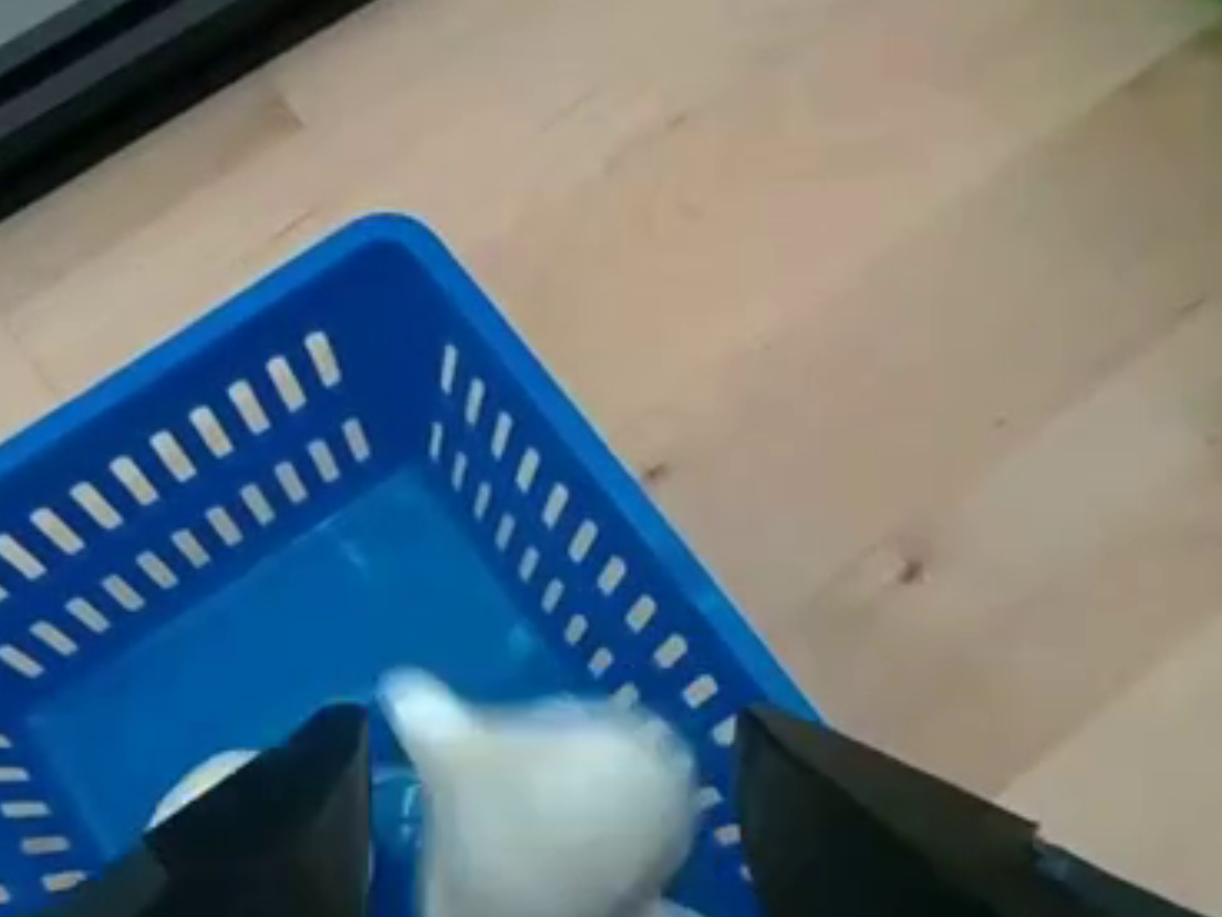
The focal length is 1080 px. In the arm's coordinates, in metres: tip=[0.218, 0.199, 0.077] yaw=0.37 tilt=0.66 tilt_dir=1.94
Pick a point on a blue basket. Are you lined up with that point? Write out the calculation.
Blue basket: pixel (217, 642)
Going straight down, the gripper lands at: (539, 802)
Gap right in the picture ~ -0.054 m
Gap up in the picture ~ 0.036 m
Picture right, in the arm's axes = (cos(yaw), sin(yaw)) = (cos(0.37), sin(0.37)) = (0.932, 0.362)
Picture up, in the arm's axes = (-sin(yaw), cos(yaw)) = (-0.362, 0.932)
Move = gap right * picture right + gap up * picture up = -0.054 * (0.932, 0.362) + 0.036 * (-0.362, 0.932) = (-0.063, 0.014) m
Target = tip + move = (0.218, 0.199) + (-0.063, 0.014) = (0.155, 0.213) m
Distance to move = sqrt((-0.063)**2 + 0.014**2) = 0.065 m
Lined up (within 0.02 m)? 0.065 >= 0.02, so no
